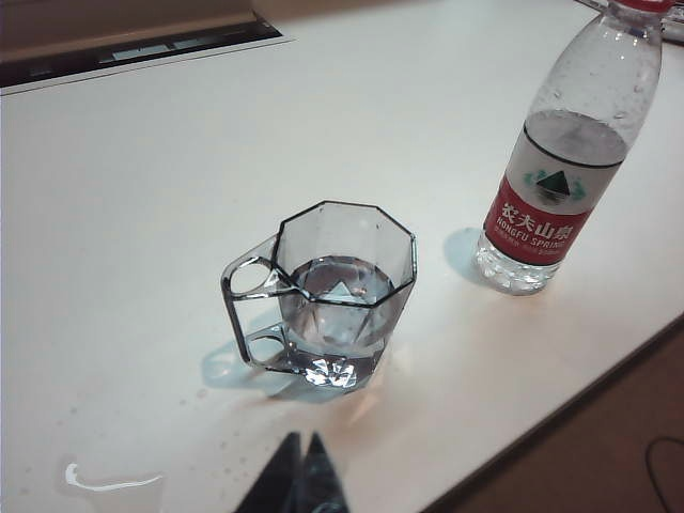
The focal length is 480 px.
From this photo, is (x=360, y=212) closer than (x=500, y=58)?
Yes

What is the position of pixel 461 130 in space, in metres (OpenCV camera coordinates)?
(0.123, -0.142, 0.544)

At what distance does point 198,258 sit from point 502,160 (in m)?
0.325

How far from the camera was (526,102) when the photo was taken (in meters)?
0.602

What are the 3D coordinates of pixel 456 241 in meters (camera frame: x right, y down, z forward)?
(0.092, -0.015, 0.423)

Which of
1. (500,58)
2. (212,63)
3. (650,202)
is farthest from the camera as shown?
(500,58)

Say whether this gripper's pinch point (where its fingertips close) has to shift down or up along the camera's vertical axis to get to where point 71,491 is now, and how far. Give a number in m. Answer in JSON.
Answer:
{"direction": "down", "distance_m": 0.089}

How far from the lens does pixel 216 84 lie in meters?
0.565

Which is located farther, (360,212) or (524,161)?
(524,161)

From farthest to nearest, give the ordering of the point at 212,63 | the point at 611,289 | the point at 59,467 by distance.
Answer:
the point at 212,63 → the point at 611,289 → the point at 59,467

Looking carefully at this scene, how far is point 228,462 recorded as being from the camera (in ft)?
0.922

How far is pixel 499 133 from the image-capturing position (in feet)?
1.797

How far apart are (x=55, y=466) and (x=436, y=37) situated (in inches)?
26.81

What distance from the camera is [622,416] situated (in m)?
0.326

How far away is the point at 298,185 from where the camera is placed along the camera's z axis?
456mm

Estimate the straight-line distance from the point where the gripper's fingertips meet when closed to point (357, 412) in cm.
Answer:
22.2

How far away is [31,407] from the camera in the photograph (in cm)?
29.2

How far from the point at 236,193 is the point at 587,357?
1.036ft

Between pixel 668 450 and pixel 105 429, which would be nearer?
pixel 105 429

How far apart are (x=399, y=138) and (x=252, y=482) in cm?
37.2

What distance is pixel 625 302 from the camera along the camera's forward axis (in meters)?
0.392

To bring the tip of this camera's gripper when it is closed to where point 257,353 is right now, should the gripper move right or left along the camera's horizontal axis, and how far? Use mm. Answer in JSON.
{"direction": "left", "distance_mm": 54}

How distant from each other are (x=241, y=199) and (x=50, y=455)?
240 mm

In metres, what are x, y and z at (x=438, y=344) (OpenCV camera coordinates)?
(0.063, 0.062, 0.349)

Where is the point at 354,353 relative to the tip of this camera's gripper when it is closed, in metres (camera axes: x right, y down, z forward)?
(0.011, 0.018, 0.186)

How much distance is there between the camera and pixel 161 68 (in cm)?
57.7

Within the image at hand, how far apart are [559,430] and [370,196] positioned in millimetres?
248
